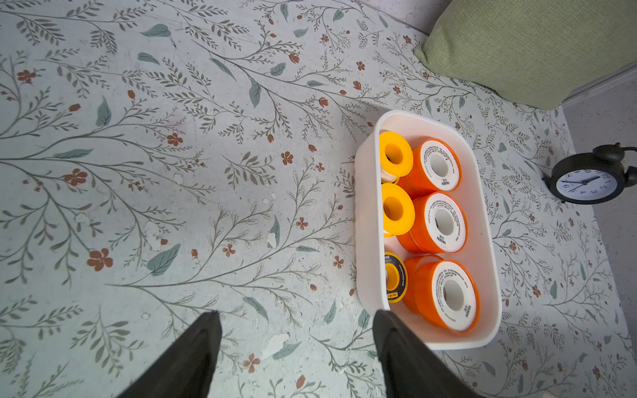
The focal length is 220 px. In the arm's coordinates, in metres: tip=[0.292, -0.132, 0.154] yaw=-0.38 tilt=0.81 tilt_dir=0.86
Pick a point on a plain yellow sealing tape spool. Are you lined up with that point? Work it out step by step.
Plain yellow sealing tape spool: pixel (396, 155)
Where the gripper would land if it went straight down: (256, 290)
Error right in the image ≈ 0.168 m
Error up in the image ≈ 0.153 m
Image right, in the arm's axes = (cos(yaw), sin(yaw)) = (cos(-0.38), sin(-0.38)) = (0.929, -0.371)
Image up, in the arm's axes = (-sin(yaw), cos(yaw)) = (0.371, 0.929)
Move = error right * image right + error up * image up = 0.168 * (0.929, -0.371) + 0.153 * (0.371, 0.929) = (0.213, 0.080) m
Target = tip + move = (0.292, -0.132) + (0.213, 0.080) = (0.505, -0.052) m
Length of the move = sqrt(0.213^2 + 0.080^2) = 0.228 m
Lined up (within 0.02 m)? 0.228 >= 0.02, so no
